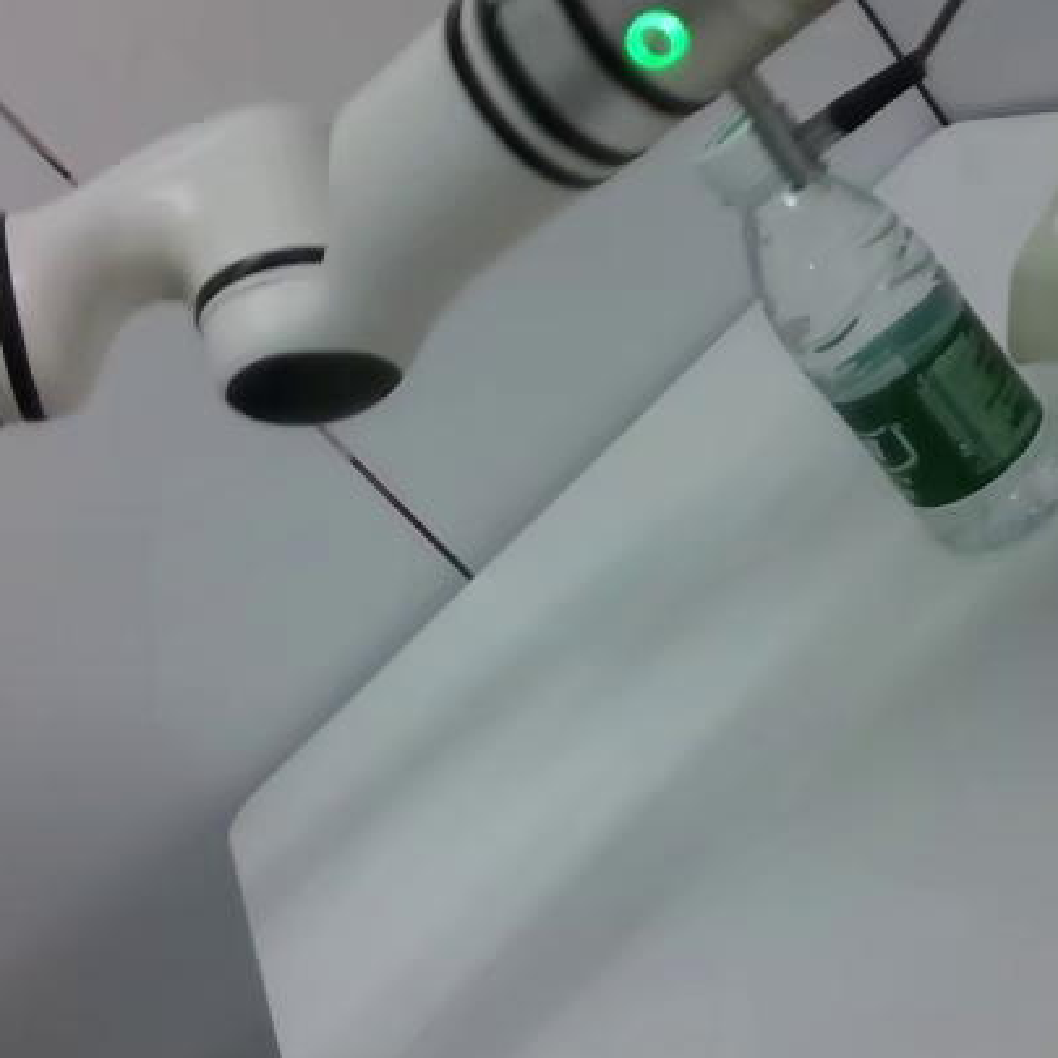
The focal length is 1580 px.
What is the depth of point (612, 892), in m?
0.587
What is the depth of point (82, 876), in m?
0.910
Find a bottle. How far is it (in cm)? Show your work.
Position in the image: (858, 296)
Edge pixels: (729, 123), (1028, 532)
Size in the image = √((1028 - 729)² + (532 - 123)²) = 507 px
Actual size ≈ 18.1 cm
Distance = focal length · actual size / size in the image = 1580 · 18.1 / 507 = 56.4 cm
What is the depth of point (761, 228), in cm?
53.7
